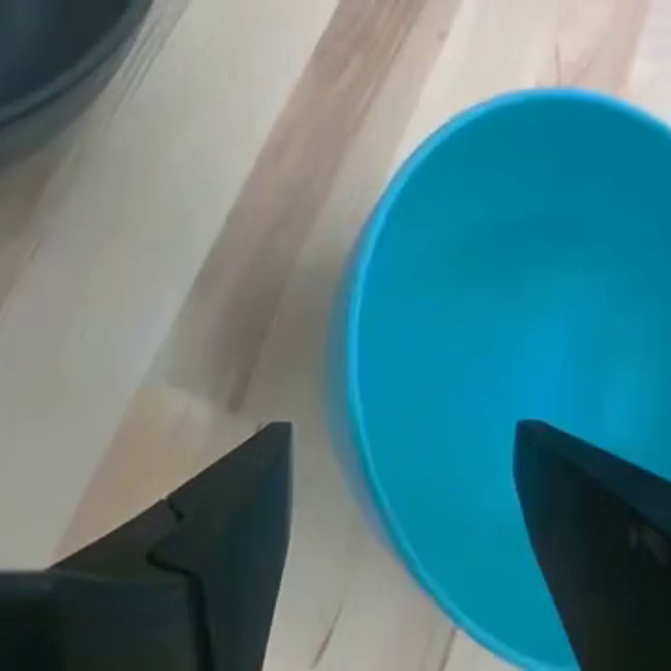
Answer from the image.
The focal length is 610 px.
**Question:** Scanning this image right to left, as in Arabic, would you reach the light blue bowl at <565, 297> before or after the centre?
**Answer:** before

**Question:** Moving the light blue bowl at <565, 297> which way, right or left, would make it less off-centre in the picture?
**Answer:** left

